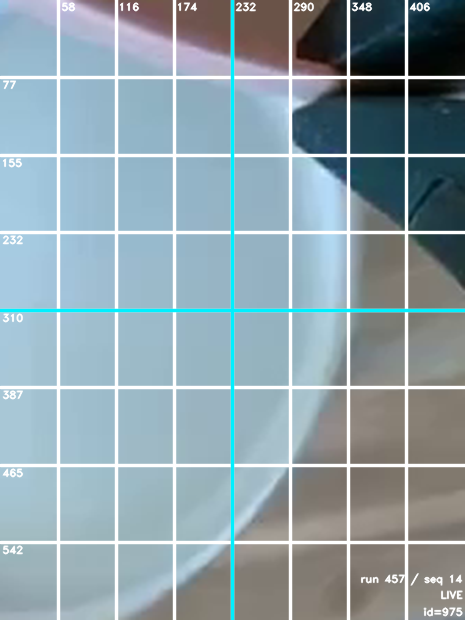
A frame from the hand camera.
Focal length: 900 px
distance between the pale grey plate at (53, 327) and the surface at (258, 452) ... 2.5 inches
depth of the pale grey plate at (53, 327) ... 9.3 inches
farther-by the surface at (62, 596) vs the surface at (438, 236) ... 5.9 inches
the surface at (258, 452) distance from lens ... 8.4 inches
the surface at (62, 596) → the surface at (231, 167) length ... 4.3 inches
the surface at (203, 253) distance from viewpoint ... 8.8 inches
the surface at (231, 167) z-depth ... 8.8 inches
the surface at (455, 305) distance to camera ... 9.2 inches
